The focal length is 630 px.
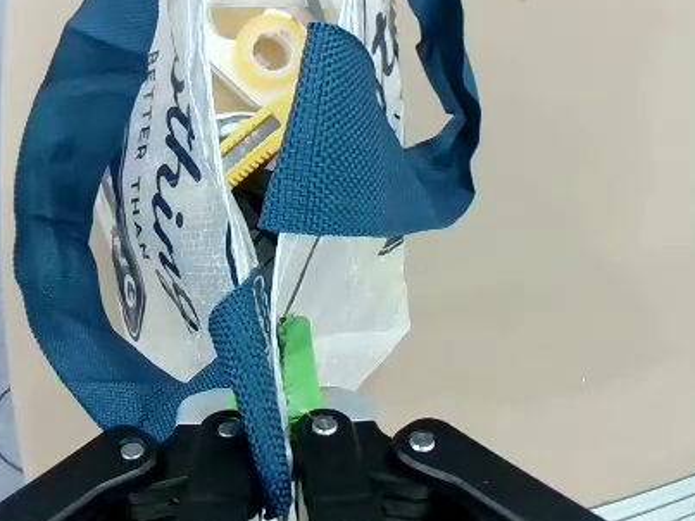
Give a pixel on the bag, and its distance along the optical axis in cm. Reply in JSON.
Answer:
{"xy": [185, 135], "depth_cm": 12.3}

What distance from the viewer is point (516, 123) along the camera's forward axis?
44.7 cm

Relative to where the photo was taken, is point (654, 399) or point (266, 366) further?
point (654, 399)

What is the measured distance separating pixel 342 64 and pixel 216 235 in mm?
43

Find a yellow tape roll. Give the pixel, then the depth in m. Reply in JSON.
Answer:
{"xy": [268, 52], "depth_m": 0.407}

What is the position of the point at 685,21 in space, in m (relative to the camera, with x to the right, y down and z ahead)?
(0.314, -0.209, 0.485)

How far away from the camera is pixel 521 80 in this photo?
44.7 centimetres

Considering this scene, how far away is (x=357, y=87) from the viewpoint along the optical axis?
119 mm

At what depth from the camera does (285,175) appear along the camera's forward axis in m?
0.115

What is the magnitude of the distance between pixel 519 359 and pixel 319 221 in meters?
0.371

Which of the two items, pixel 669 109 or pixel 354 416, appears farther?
pixel 669 109

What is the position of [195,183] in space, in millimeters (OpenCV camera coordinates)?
(-31, -16, 125)

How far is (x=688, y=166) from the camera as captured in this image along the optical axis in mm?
489

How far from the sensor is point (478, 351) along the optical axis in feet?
1.468

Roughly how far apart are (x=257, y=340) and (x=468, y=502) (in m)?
0.049

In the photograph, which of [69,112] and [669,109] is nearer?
[69,112]

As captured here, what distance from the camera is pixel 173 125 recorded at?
125 millimetres

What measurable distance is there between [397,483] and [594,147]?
0.421 meters

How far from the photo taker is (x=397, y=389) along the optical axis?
0.433 metres
